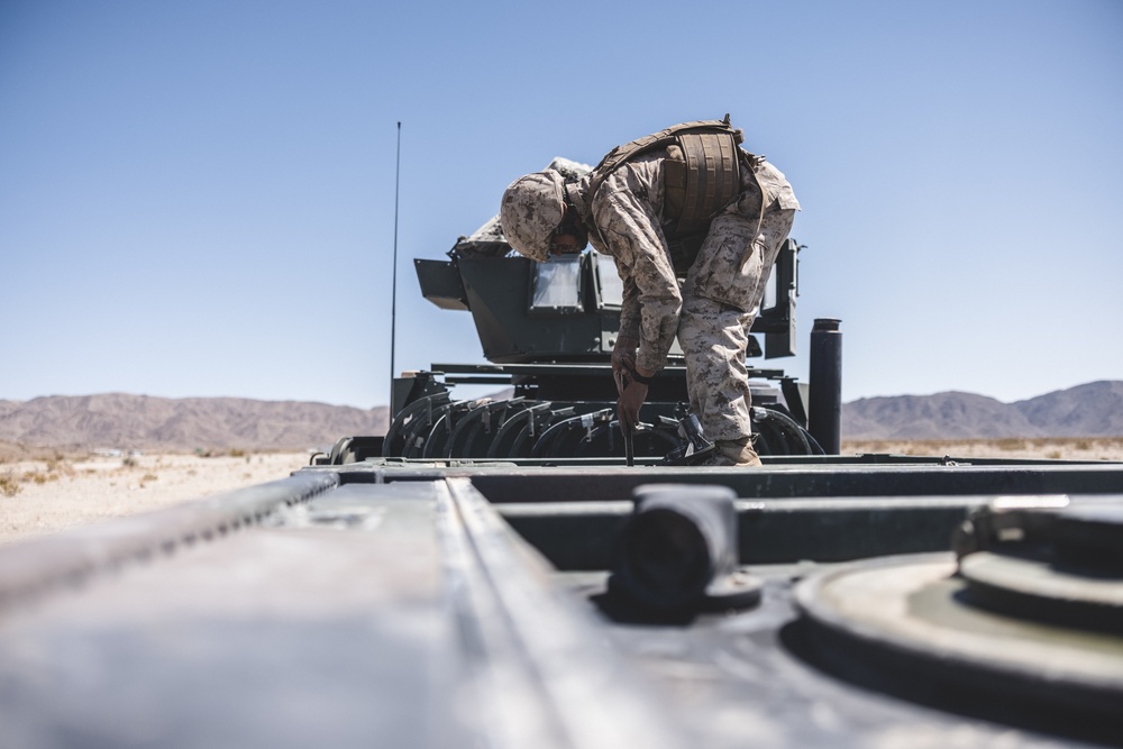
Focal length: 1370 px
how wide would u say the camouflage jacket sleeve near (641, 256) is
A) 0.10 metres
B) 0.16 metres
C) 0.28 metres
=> B) 0.16 metres
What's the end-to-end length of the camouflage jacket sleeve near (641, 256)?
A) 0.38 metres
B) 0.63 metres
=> B) 0.63 metres
